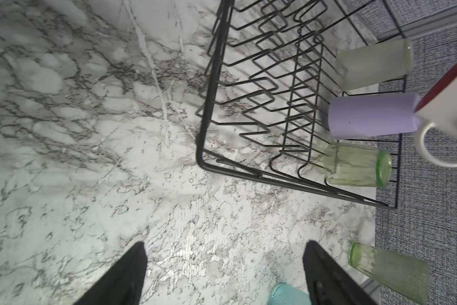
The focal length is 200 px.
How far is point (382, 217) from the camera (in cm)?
67.6
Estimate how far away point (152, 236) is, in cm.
22.7
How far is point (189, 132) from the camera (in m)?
0.256
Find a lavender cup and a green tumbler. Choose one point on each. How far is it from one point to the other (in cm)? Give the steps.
Lavender cup: pixel (371, 116), depth ~ 35.6 cm
Green tumbler: pixel (355, 165), depth ~ 36.1 cm
Gap across the image ~ 8.7 cm
Depth gap = 36.1 - 35.6 = 0.5 cm
Straight-line distance = sqrt(gap across the image**2 + depth gap**2) = sqrt(8.7**2 + 0.5**2) = 8.7 cm
